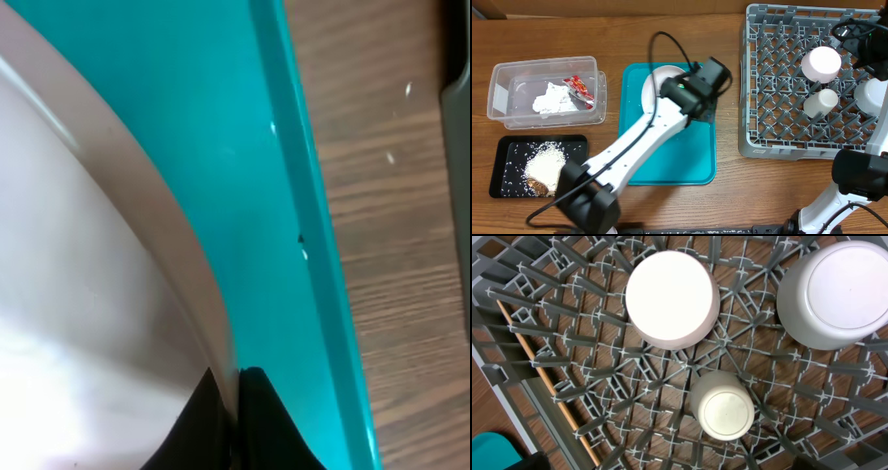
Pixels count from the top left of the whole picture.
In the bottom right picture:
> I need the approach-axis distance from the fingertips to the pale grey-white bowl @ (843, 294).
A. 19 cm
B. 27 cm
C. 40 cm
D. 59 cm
A
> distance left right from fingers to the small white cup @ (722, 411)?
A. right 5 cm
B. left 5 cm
A
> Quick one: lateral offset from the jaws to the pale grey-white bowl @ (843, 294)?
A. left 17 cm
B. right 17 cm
B
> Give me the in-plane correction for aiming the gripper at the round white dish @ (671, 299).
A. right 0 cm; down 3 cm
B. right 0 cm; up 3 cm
B
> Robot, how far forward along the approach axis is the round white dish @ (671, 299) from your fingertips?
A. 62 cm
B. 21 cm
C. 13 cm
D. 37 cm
B
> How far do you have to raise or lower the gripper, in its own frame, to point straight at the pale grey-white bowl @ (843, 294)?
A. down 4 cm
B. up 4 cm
B
